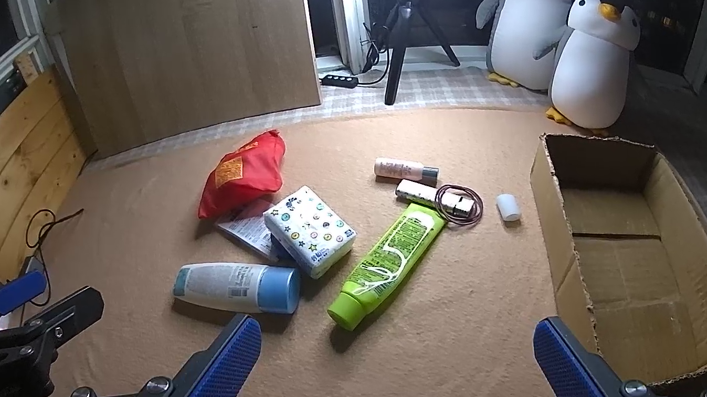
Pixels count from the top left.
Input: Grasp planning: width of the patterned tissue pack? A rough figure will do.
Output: 8cm
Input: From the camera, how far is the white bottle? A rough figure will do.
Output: 26cm
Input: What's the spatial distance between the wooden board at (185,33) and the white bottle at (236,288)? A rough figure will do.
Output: 44cm
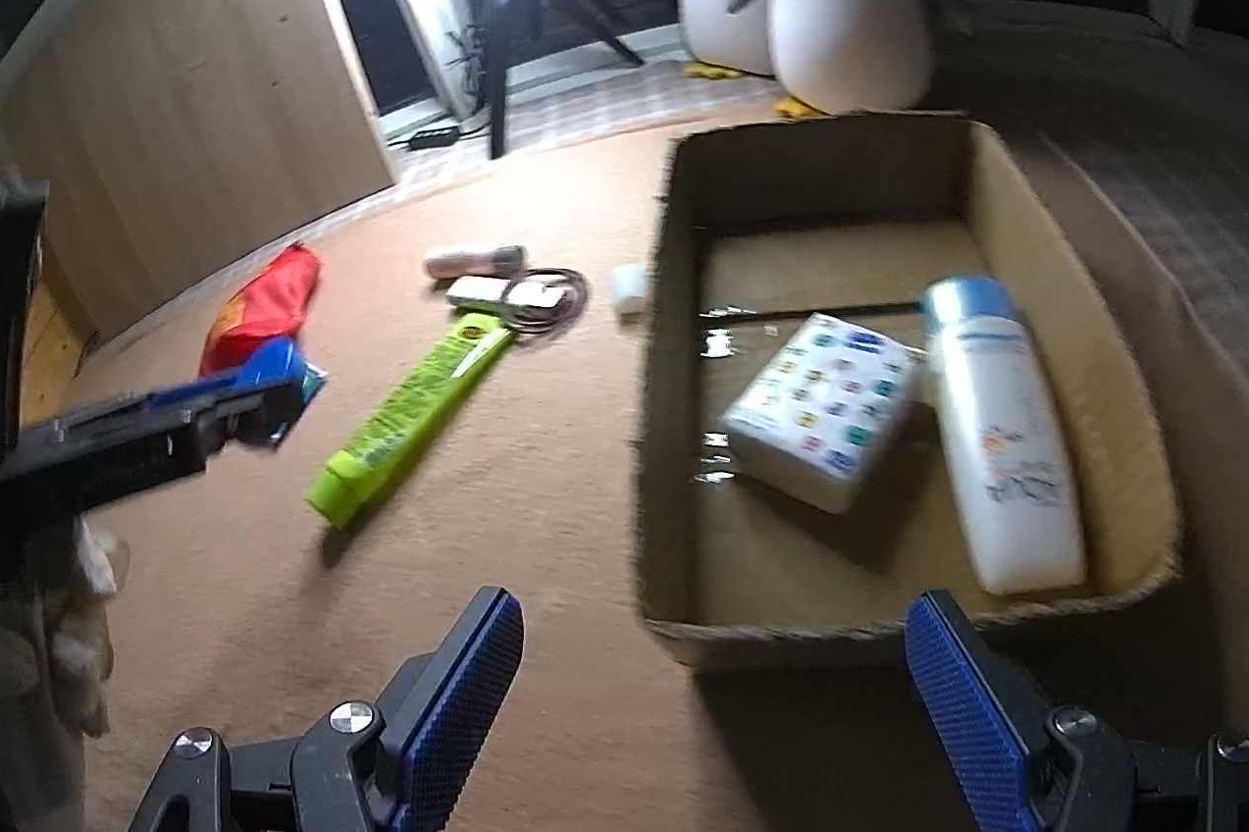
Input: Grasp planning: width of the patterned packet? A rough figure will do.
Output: 6cm
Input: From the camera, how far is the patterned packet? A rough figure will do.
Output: 22cm
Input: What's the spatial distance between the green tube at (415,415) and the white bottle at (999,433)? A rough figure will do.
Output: 27cm
